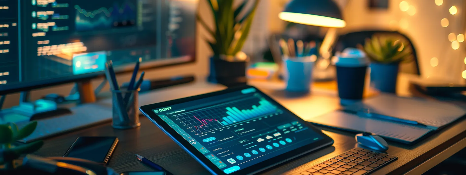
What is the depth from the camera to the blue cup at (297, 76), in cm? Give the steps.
Opposite edges: (298, 57), (298, 92)
Real span parallel to the image plane ≈ 12.6 cm
Apparent span = 92 − 57 = 35 px
Focal length ≈ 380 px
Depth = focal length × real span / apparent span = 380 × 12.6 / 35 = 136.8 cm
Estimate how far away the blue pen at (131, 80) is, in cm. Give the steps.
Opposite edges: (141, 58), (125, 103)
Real span parallel to the image plane ≈ 11.8 cm
Apparent span = √((141 − 125)² + (103 − 58)²) = 48 px
Depth = focal length × real span / apparent span = 380 × 11.8 / 48 = 93.4 cm
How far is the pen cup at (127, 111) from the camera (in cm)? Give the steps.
Opposite edges: (124, 88), (124, 129)
Real span parallel to the image plane ≈ 9.6 cm
Apparent span = 129 − 88 = 41 px
Depth = focal length × real span / apparent span = 380 × 9.6 / 41 = 89.0 cm
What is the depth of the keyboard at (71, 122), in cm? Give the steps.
Opposite edges: (18, 141), (112, 116)
Real span parallel to the image plane ≈ 23.8 cm
Apparent span = √((112 − 18)² + (141 − 116)²) = 97 px
Depth = focal length × real span / apparent span = 380 × 23.8 / 97 = 93.2 cm
